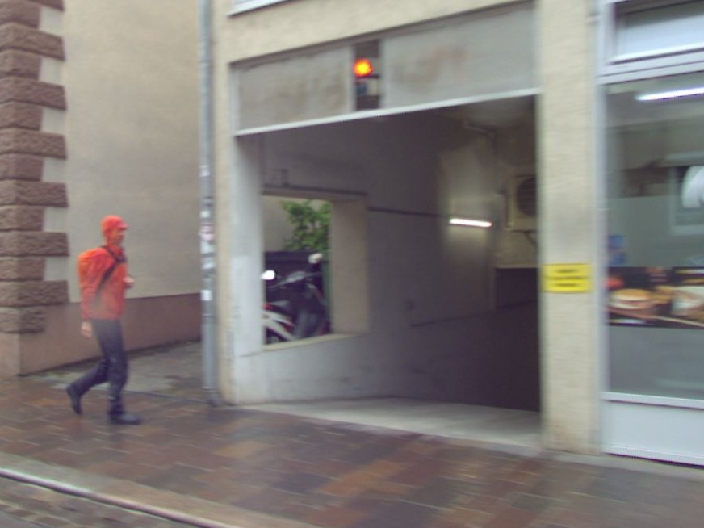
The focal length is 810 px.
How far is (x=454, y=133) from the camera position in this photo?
39.8 ft

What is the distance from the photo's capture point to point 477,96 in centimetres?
645

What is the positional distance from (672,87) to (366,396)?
4999 mm

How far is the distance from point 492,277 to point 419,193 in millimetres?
2804

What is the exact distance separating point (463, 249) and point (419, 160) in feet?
5.97

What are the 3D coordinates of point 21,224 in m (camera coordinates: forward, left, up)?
(9.12, 3.94, 0.46)

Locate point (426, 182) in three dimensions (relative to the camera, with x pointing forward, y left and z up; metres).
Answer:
(11.26, -0.94, 1.05)

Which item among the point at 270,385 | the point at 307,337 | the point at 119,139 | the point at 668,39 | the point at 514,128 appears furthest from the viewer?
the point at 514,128

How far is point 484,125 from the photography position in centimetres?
1302

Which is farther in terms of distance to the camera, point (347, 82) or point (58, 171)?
point (58, 171)

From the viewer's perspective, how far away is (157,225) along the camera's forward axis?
11437 mm

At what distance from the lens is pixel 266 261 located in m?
7.59

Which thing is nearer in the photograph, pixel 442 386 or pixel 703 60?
pixel 703 60

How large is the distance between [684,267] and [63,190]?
6982 mm

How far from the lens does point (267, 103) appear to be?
735cm

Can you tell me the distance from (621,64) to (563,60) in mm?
356

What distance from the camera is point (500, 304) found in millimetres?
13660

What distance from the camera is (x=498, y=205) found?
13.5 metres

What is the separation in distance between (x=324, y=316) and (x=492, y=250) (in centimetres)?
461

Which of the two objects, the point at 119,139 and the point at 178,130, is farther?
the point at 178,130

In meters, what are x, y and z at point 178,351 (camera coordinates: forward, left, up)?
(11.07, 2.41, -1.20)

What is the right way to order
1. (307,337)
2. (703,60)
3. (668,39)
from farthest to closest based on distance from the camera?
(307,337)
(668,39)
(703,60)

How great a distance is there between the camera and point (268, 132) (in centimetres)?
799
